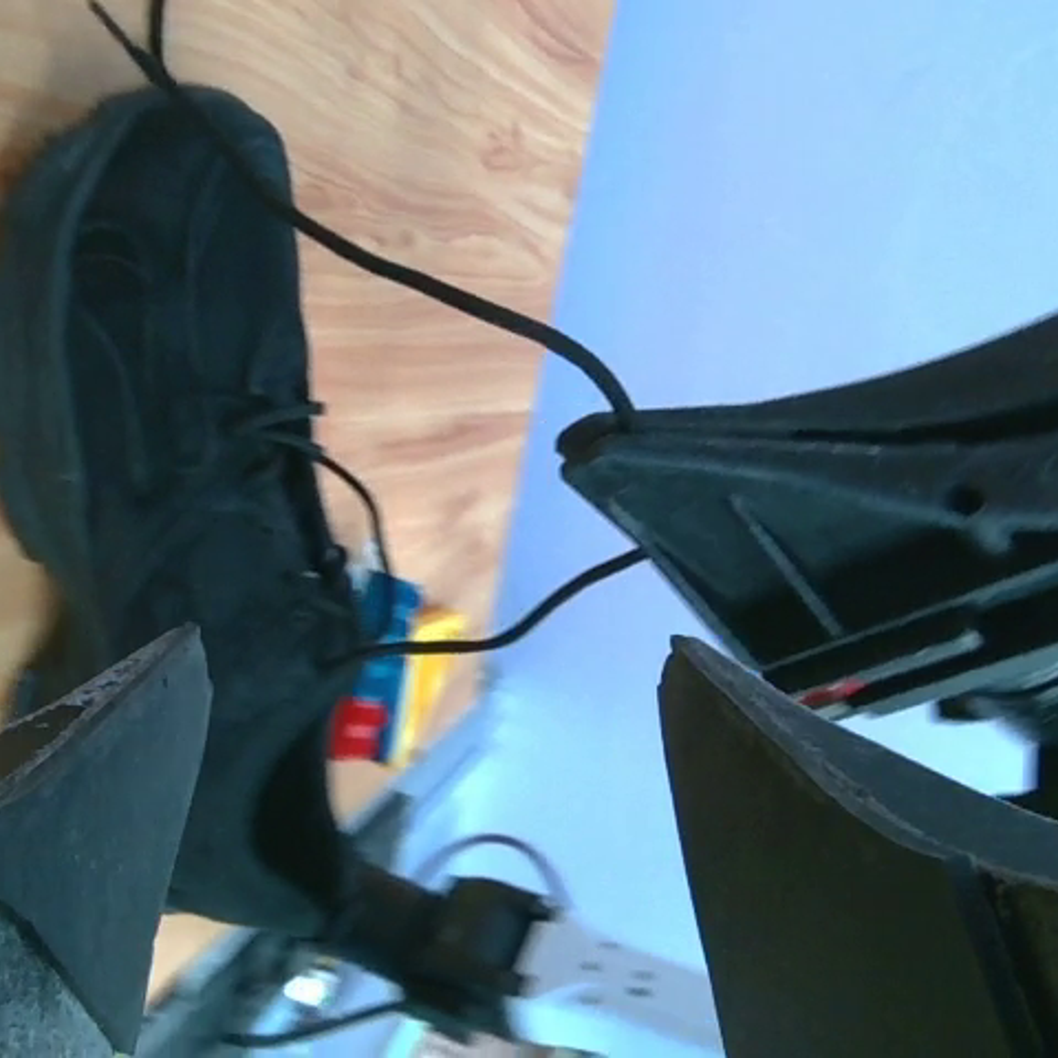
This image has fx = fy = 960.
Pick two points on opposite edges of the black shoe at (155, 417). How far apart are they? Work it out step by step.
Actual size: about 25.0 cm
Edges: (110, 100), (227, 920)
Size in the image = sqrt((227 - 110)^2 + (920 - 100)^2) = 828 px
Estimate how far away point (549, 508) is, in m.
0.836
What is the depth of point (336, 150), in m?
0.404
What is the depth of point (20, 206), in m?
0.254
